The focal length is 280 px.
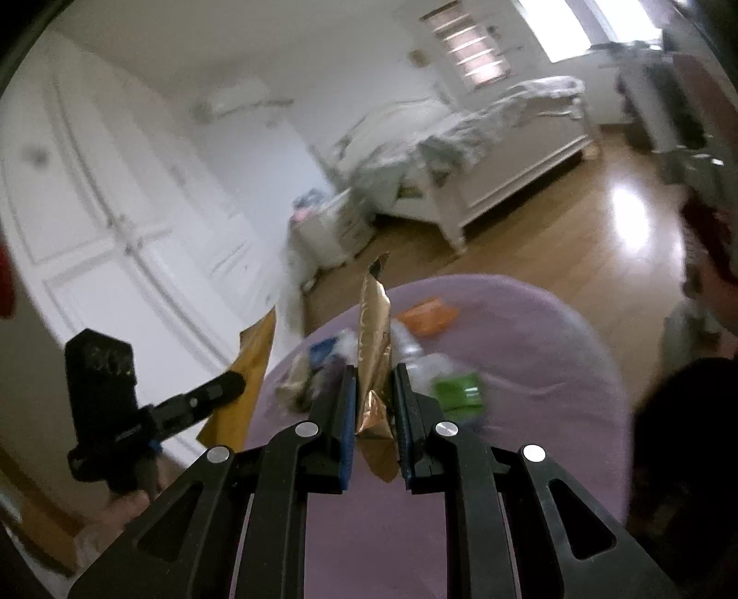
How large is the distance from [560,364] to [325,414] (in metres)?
0.235

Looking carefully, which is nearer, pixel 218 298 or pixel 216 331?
pixel 216 331

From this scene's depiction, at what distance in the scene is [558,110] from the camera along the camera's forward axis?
1402mm

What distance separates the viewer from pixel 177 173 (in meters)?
1.193

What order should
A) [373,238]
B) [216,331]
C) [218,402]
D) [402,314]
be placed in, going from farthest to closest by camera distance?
[373,238]
[216,331]
[402,314]
[218,402]

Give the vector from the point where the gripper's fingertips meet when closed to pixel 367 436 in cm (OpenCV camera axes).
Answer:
(-0.2, 1.0, -3.3)

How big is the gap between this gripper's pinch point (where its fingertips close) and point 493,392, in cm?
17.7

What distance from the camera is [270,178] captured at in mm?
2576

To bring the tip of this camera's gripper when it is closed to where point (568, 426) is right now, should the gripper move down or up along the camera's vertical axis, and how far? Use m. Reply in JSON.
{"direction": "down", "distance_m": 0.059}

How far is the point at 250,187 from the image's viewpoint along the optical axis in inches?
94.92

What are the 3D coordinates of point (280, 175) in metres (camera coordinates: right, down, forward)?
(-0.949, -1.392, 2.662)

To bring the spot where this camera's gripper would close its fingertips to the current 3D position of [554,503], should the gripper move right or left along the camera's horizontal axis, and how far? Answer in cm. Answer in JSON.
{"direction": "right", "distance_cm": 4.4}

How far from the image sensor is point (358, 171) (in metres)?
2.936

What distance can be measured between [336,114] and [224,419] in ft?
11.890

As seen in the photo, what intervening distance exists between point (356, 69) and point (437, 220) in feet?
8.743

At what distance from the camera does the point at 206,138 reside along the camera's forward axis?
2.053 meters

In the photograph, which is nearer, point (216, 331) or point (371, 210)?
point (216, 331)

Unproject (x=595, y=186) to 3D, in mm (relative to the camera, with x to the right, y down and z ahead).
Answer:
(1526, -825, 1354)

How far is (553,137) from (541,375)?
7.139ft

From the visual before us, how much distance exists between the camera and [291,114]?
271.5cm

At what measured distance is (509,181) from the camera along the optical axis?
1557 millimetres

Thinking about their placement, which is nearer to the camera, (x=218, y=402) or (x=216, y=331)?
(x=218, y=402)

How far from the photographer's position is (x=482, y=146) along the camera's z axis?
1.374 metres

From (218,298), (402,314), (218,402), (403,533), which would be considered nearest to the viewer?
(218,402)

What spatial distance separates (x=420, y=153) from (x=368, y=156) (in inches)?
71.17

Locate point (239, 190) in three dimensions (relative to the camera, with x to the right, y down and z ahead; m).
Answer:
(-1.246, -1.112, 2.324)

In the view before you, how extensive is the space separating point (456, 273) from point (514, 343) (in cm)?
132.4
